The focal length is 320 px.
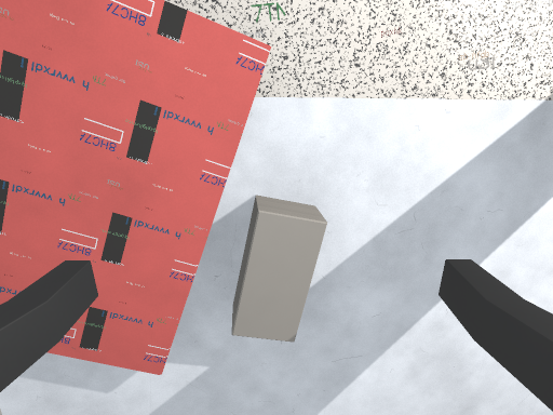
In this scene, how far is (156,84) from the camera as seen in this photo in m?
0.162

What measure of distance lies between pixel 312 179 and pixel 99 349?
172 mm

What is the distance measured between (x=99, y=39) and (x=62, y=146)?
0.056 meters

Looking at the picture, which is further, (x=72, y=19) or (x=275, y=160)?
(x=275, y=160)

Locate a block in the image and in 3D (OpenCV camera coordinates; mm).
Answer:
(277, 268), at (0, 36, 191)

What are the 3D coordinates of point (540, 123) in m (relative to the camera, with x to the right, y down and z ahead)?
(0.177, -0.056, 0.217)

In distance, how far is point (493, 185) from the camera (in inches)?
8.95

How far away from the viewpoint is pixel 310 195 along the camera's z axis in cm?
21.5

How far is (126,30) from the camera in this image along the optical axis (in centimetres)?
15.3

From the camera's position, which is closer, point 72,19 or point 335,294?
point 72,19

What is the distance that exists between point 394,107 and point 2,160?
22.1 cm

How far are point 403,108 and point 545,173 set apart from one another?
0.119m

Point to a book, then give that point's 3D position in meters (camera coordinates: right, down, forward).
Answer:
(117,158), at (-0.084, -0.026, 0.170)

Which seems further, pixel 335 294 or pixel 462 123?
pixel 335 294

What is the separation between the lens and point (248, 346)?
0.809 feet

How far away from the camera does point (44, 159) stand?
167 millimetres

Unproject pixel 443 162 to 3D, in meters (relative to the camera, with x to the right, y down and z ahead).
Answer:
(0.112, -0.030, 0.218)

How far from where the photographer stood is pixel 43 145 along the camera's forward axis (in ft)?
0.540

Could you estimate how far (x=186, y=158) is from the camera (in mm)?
174
